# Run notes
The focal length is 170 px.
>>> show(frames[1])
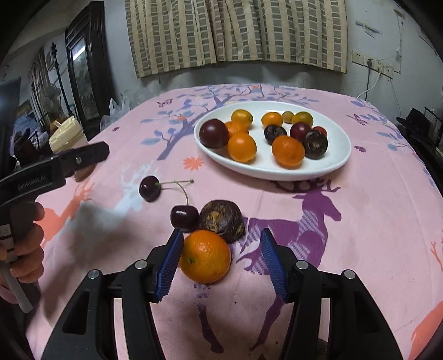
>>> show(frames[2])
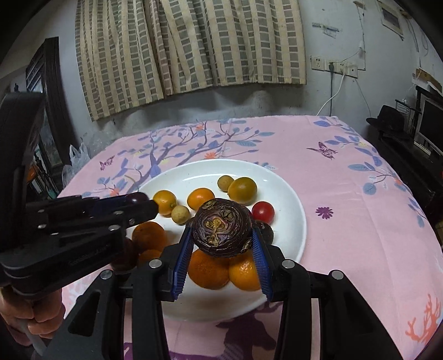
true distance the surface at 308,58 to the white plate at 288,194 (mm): 928
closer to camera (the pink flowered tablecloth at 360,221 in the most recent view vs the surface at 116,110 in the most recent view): pink flowered tablecloth at 360,221 in the most recent view
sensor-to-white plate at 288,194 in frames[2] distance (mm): 211
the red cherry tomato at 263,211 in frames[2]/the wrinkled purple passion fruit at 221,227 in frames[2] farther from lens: red cherry tomato
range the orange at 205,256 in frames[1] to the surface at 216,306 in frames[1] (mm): 46
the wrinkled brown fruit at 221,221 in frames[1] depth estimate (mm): 145
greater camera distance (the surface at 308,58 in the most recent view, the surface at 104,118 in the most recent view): surface at 104,118 in the most recent view
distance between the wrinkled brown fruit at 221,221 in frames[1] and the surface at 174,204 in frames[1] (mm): 72
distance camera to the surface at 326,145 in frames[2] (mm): 342
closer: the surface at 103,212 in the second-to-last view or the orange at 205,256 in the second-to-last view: orange at 205,256 in the second-to-last view
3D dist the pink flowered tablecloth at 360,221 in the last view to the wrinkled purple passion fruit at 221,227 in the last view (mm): 200
